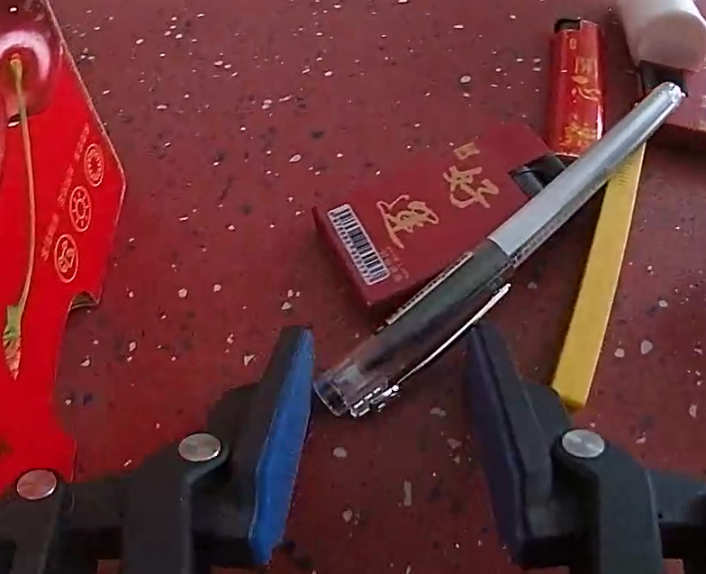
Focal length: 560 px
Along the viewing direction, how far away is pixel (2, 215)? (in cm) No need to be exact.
10
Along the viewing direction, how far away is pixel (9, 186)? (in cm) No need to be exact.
10
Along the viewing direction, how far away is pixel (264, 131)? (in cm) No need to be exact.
17
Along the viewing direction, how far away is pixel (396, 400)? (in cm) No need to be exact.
13
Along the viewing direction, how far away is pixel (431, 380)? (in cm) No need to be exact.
13
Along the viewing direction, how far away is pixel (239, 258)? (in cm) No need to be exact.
15
